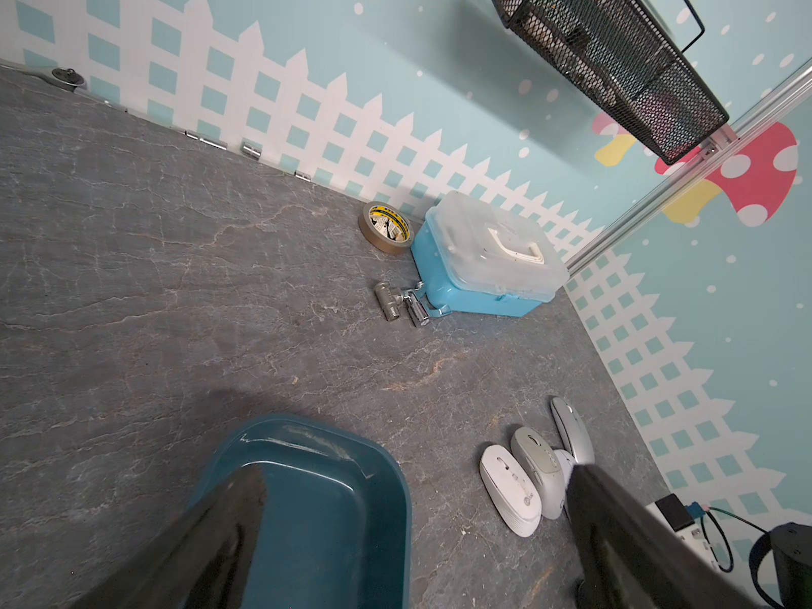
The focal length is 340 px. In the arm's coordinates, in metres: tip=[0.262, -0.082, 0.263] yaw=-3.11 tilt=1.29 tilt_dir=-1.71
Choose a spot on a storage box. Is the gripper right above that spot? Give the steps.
Storage box: at (488, 263)
Spot straight below the gripper: (234, 590)
Error right in the image ≈ 0.212 m
Error up in the image ≈ 0.349 m
Image right, in the arm's axes = (cos(yaw), sin(yaw)) = (cos(-3.11), sin(-3.11)) = (-1.000, -0.032)
Image up, in the arm's axes = (-sin(yaw), cos(yaw)) = (0.032, -1.000)
Move = error right · image right + error up · image up = 0.212 · (-1.000, -0.032) + 0.349 · (0.032, -1.000) = (-0.201, -0.356) m
Goal = tip + move = (0.262, -0.082) + (-0.201, -0.356) = (0.061, -0.438) m
Length of the move = √((-0.201)² + (-0.356)²) = 0.409 m
Lined up (within 0.02 m)? 0.409 ≥ 0.02, so no
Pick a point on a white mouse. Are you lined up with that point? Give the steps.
White mouse: at (508, 485)
Spot straight below the gripper: (234, 590)
Error right in the image ≈ 0.276 m
Error up in the image ≈ 0.104 m
Image right, in the arm's axes = (cos(yaw), sin(yaw)) = (cos(-3.11), sin(-3.11)) = (-1.000, -0.032)
Image up, in the arm's axes = (-sin(yaw), cos(yaw)) = (0.032, -1.000)
Move = error right · image right + error up · image up = 0.276 · (-1.000, -0.032) + 0.104 · (0.032, -1.000) = (-0.273, -0.113) m
Goal = tip + move = (0.262, -0.082) + (-0.273, -0.113) = (-0.011, -0.195) m
Length of the move = √((-0.273)² + (-0.113)²) = 0.295 m
Lined up (within 0.02 m)? 0.295 ≥ 0.02, so no
